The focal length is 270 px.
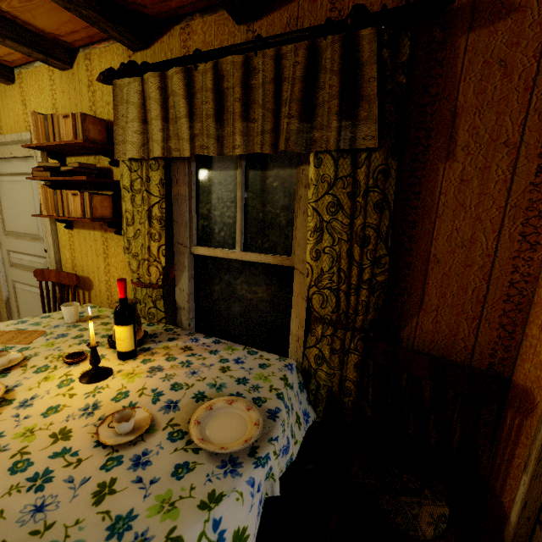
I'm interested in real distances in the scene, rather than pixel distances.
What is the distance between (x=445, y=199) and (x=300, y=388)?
1275 mm

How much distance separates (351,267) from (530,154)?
88 cm

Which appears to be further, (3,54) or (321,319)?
(3,54)

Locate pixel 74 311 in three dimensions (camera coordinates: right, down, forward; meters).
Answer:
(-1.45, 0.30, 1.99)

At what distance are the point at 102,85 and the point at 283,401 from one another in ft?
8.50

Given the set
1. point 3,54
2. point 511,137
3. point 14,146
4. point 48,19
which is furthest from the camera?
point 14,146

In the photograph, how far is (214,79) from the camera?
1.49m

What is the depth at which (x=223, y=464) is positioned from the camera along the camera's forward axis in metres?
0.96

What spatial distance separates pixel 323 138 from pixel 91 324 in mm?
1465

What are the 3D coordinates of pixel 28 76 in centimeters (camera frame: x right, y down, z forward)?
(-217, -174, 242)

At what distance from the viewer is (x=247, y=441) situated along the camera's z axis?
1.03 m

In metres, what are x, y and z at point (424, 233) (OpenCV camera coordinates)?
(0.78, -0.19, 1.38)

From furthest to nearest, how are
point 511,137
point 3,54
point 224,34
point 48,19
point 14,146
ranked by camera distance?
point 14,146, point 3,54, point 48,19, point 224,34, point 511,137

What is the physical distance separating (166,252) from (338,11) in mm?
1811

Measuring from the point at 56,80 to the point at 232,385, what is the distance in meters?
2.86

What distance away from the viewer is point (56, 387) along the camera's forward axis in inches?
51.8

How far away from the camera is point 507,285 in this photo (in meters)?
1.28

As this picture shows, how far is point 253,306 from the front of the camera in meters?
1.96

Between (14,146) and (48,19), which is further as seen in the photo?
(14,146)

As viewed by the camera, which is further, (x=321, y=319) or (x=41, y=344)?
(x=41, y=344)

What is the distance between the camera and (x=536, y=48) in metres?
1.10

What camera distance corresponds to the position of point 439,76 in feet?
4.08

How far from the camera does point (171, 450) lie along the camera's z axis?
1005mm
